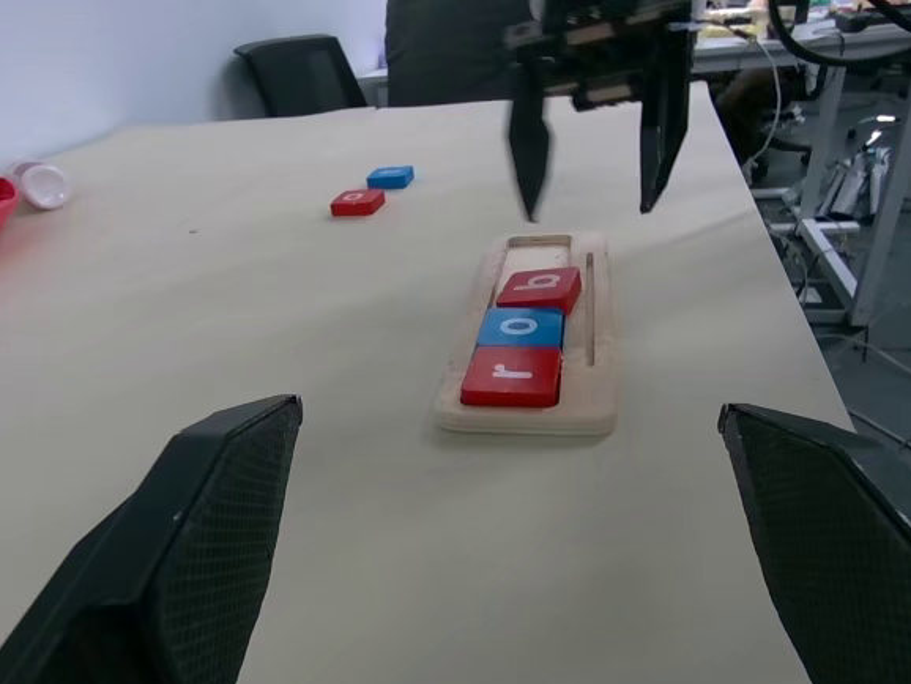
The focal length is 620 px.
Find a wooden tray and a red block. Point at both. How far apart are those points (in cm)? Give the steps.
Wooden tray: at (583, 410), depth ≈ 19.6 cm
Red block: at (506, 377), depth ≈ 20.9 cm
Gap in the image plane ≈ 2.6 cm
Depth gap = 20.9 - 19.6 = 1.3 cm
Total distance = sqrt(gap in the image plane^2 + depth gap^2) = sqrt(2.6^2 + 1.3^2) = 2.9 cm
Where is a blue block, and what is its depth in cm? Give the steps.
Position in the image: (509, 327)
Opposite edges: (481, 326), (563, 328)
Size in the image = sqrt((563 - 481)^2 + (328 - 326)^2) = 82 px
True size ≈ 3.1 cm
Depth = focal length * true size / size in the image = 620 * 3.1 / 82 = 23.4 cm
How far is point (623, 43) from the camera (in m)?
0.238
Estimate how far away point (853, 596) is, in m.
0.068
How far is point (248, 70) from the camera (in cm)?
94.4
